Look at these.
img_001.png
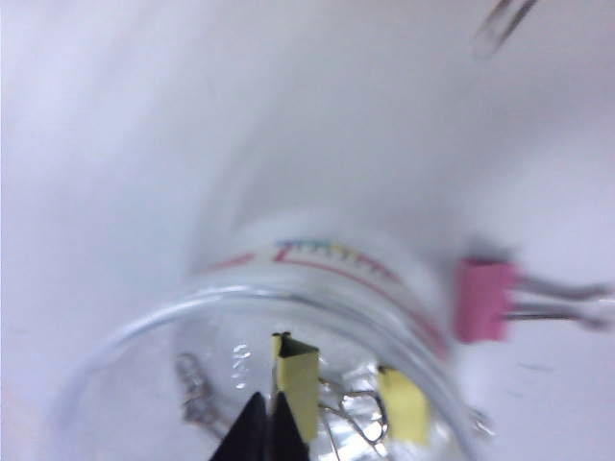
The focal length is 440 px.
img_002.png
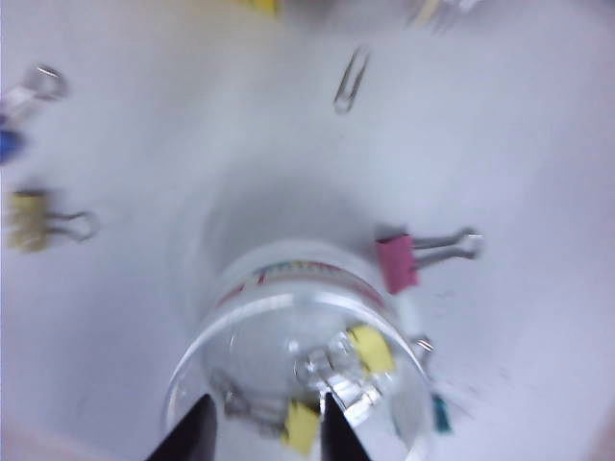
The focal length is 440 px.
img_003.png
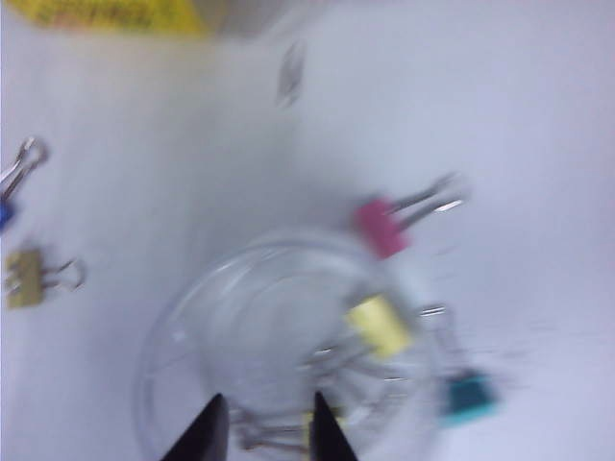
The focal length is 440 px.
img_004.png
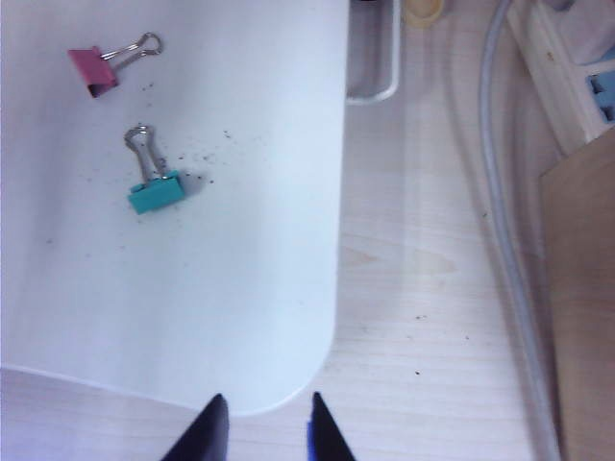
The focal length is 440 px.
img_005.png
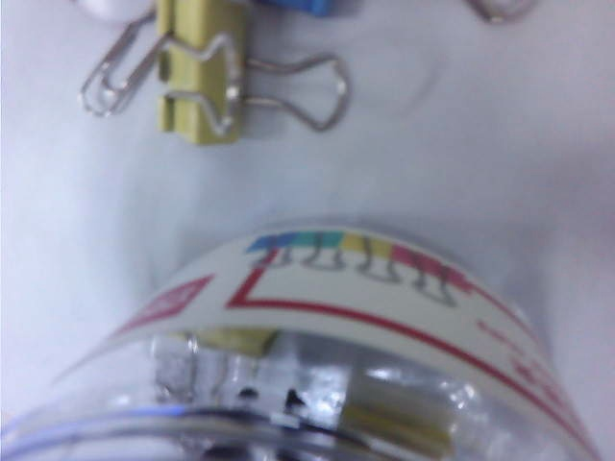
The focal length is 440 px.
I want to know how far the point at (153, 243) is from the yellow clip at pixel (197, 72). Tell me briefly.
It comes to 4.0 centimeters.
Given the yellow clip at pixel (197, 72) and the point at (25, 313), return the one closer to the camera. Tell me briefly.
I'd say the yellow clip at pixel (197, 72).
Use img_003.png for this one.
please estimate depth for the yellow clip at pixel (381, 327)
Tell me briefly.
Looks like 19.3 centimeters.
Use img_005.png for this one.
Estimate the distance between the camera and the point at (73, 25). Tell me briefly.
It's roughly 8.1 centimeters from the lens.
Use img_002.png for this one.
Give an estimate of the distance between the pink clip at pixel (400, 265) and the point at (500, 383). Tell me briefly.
Somewhere around 8.8 centimeters.
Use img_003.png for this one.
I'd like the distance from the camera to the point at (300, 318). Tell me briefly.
Somewhere near 20.3 centimeters.
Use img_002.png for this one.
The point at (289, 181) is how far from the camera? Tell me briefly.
Around 20.4 centimeters.
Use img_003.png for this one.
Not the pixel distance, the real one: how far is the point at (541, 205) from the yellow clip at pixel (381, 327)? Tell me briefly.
9.1 centimeters
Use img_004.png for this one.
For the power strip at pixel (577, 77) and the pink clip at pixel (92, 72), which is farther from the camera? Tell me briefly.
The power strip is farther.
